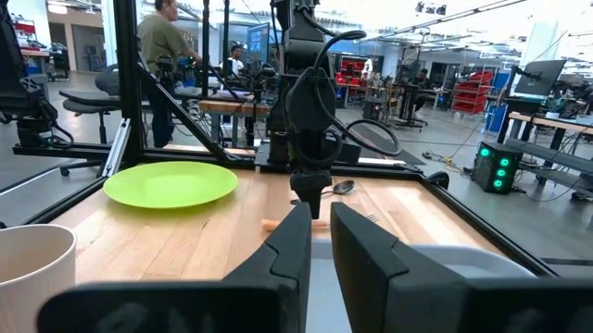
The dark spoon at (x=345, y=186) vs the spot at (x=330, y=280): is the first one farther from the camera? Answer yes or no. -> yes
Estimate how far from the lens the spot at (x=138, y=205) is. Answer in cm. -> 50.2
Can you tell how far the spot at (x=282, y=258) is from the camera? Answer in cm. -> 6.5
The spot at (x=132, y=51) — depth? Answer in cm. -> 68.5
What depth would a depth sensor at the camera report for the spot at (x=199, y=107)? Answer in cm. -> 207.0
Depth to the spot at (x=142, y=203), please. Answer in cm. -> 51.6
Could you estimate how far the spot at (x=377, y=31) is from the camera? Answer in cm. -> 528.6
